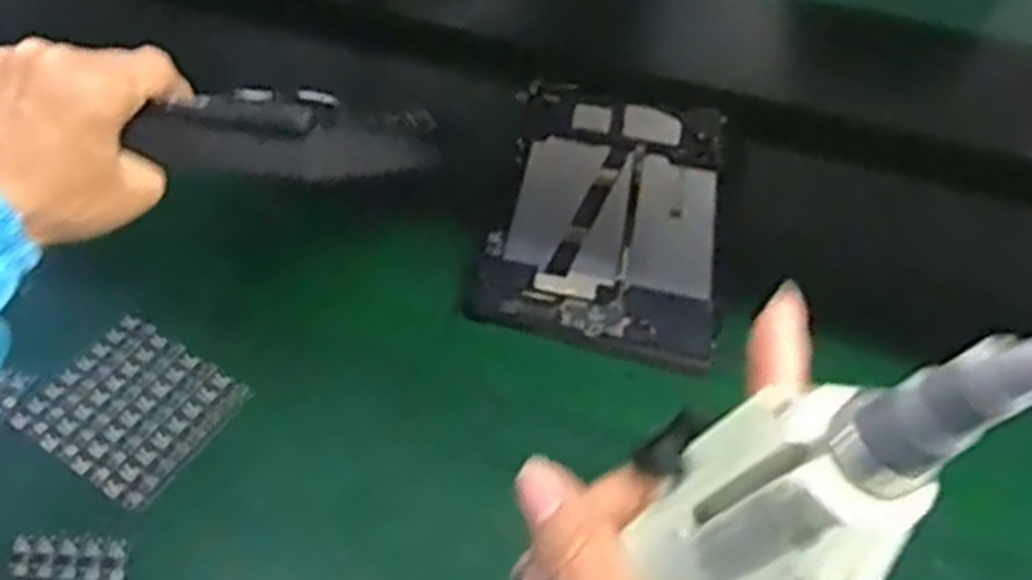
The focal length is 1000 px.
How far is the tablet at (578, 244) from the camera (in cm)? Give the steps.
Endpoints: (642, 103), (583, 347)
Actual size ~ 17.3 cm
Size in pixels = sqrt((642 - 583)**2 + (347 - 103)**2) = 251 px
Depth = focal length * actual size / size in pixels = 1000 * 17.3 / 251 = 68.9 cm
